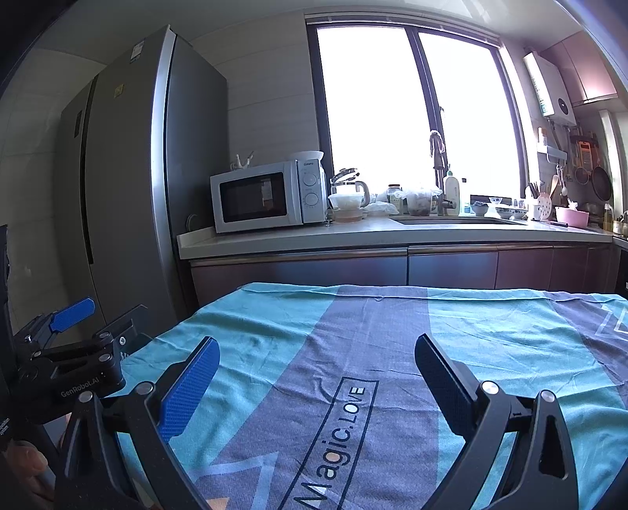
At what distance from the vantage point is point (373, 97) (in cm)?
110.7

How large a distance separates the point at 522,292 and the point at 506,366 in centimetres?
22.3

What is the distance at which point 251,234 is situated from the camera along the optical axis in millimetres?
840

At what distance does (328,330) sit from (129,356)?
307 millimetres

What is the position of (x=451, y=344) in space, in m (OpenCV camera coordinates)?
(0.172, 0.092, 0.261)

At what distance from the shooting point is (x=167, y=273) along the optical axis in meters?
0.695

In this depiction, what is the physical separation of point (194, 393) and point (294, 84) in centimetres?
142.4

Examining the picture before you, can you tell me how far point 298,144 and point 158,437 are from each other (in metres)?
1.288

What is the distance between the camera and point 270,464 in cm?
13.8

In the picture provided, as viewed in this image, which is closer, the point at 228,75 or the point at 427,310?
the point at 427,310

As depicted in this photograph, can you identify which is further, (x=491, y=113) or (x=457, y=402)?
(x=491, y=113)

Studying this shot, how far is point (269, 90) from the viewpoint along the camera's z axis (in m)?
1.037

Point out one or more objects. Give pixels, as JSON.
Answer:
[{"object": "bright window", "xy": [412, 117]}]

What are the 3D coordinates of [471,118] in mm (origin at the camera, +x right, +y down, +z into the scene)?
(993, -976, 1062)

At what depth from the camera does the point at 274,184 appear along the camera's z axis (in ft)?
2.770

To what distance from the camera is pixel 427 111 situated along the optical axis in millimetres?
1081

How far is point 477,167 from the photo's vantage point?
115.7 centimetres

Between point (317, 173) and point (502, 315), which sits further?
point (317, 173)
